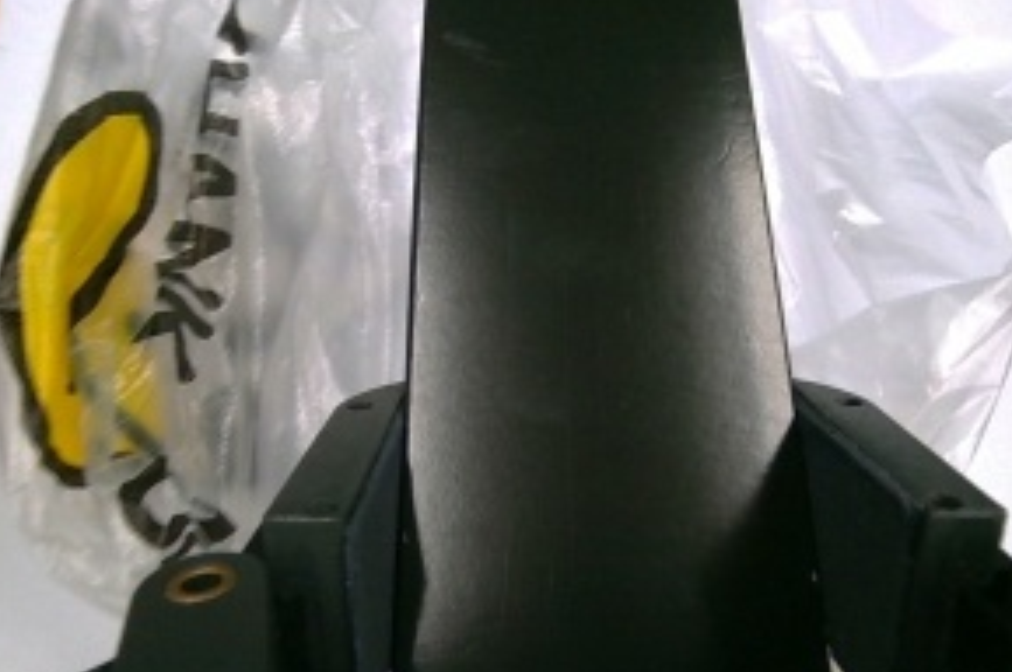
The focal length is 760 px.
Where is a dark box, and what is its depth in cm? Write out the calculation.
Pixel: (590, 348)
Edge pixels: (411, 364), (786, 364)
Apparent size = 786 − 411 = 375 px
Real size ≈ 4.6 cm
Distance = focal length × real size / apparent size = 760 × 4.6 / 375 = 9.3 cm
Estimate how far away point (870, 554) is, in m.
0.07
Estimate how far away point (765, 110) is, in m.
0.27
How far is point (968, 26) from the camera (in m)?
0.34
